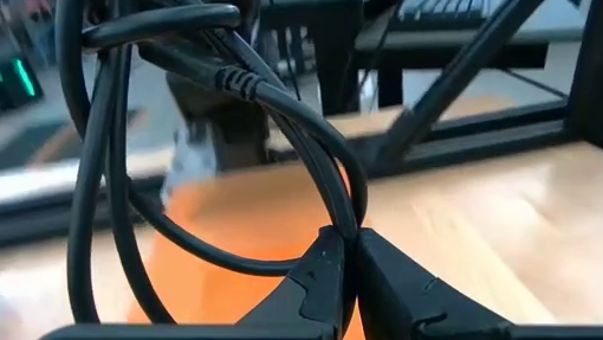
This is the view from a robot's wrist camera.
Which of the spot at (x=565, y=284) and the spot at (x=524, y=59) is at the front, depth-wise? the spot at (x=565, y=284)
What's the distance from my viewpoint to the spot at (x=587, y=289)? 9 inches
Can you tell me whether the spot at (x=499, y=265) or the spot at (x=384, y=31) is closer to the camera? the spot at (x=499, y=265)
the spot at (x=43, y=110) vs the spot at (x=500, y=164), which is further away the spot at (x=43, y=110)
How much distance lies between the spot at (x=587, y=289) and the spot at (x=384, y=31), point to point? 20 inches
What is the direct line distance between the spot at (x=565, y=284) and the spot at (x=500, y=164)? 6 inches
